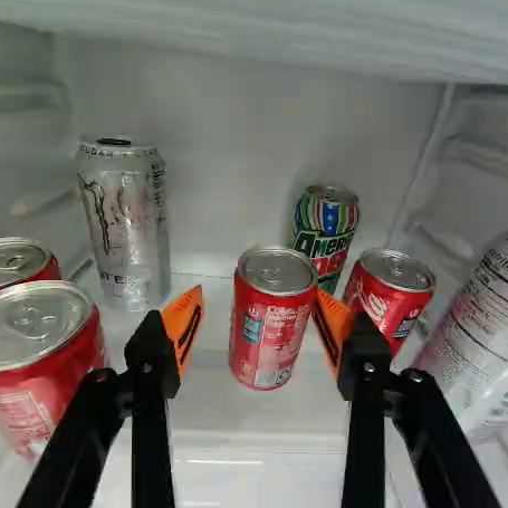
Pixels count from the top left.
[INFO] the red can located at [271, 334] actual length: 11.0 centimeters
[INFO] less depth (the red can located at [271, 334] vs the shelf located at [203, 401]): The red can
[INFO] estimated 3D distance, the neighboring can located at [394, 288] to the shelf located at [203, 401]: 16.6 centimeters
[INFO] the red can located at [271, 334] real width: 5.2 centimeters
